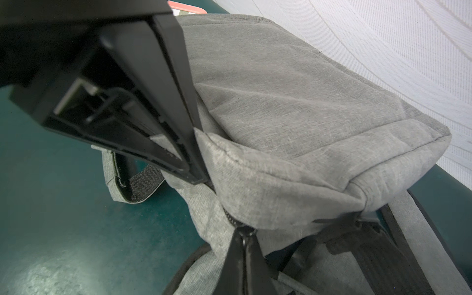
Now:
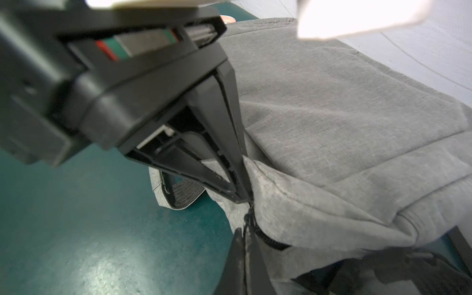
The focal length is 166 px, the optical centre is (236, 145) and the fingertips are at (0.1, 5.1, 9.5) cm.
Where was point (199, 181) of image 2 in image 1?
[148, 160]
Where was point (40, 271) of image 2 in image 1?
out of view
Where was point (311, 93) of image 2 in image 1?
[277, 82]
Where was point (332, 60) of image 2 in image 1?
[297, 56]
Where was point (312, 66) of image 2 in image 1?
[278, 60]
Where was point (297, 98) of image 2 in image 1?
[263, 86]
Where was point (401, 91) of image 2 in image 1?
[355, 85]
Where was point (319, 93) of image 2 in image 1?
[284, 83]
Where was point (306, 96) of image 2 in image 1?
[272, 85]
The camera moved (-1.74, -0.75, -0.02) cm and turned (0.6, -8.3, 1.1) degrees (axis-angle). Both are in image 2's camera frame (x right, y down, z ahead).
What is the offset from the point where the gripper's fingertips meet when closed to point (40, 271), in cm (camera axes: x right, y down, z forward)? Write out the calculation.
Match in image 1: out of view, so can't triangulate
Estimated depth: about 17.7 cm
Right of the camera: about -21.0 cm
Down from the camera: about 12.6 cm
Offset = (right, down, depth) - fingertips = (-21.0, 12.6, 17.7) - (0.1, 5.1, 9.5) = (-21.1, 7.5, 8.2) cm
Between the fingers? no
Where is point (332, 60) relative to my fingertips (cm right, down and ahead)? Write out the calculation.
Match in image 1: (297, 56)
Lens distortion: small
Corrected for the turn = (297, 56) rotated by (-0.6, 8.3, -1.1) degrees = (324, 51)
Shift in y = 51 - 60 = -9 px, too small to triangulate
Estimated depth: about 23.4 cm
Right of the camera: about 13.6 cm
Down from the camera: about -11.3 cm
Offset = (right, down, depth) - fingertips = (13.6, -11.3, 23.4) - (0.1, 5.1, 9.5) = (13.5, -16.4, 13.9) cm
Between the fingers? no
